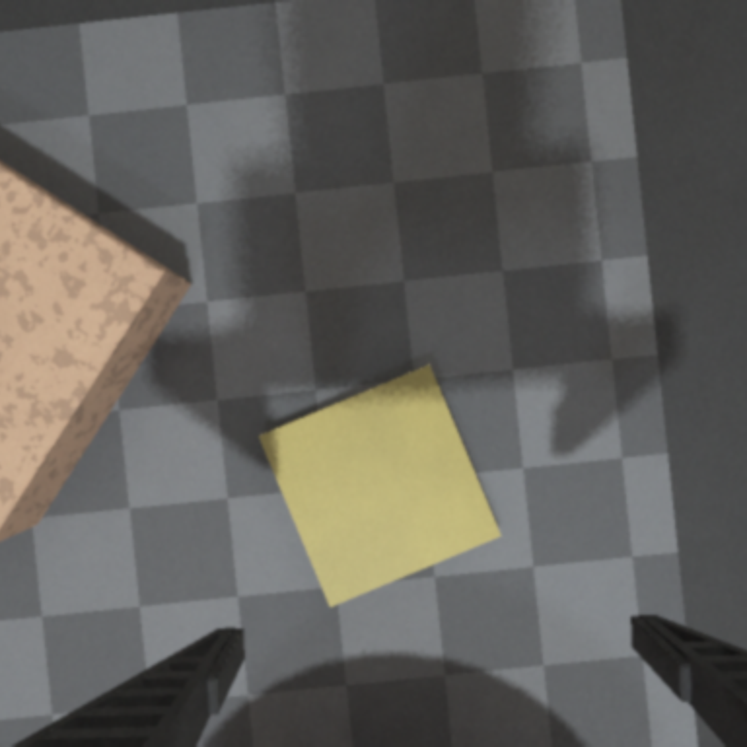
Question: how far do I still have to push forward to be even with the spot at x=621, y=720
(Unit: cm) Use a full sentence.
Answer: Along where the gripper points, the separation between its tips and the spot at x=621, y=720 is 6.7 cm.

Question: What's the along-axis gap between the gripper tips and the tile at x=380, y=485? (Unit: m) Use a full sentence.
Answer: Looking down the gripper's axis, the fingertips are behind the tile at x=380, y=485 by 0.061 m.

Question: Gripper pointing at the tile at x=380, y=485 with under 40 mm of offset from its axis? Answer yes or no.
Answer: Yes.

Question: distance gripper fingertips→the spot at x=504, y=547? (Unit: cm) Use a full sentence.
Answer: The straight-line distance between the gripper tips and the spot at x=504, y=547 is 7.3 cm.

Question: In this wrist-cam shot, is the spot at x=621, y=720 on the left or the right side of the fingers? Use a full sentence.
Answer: For alignment with the spot at x=621, y=720, the direction of travel is right.

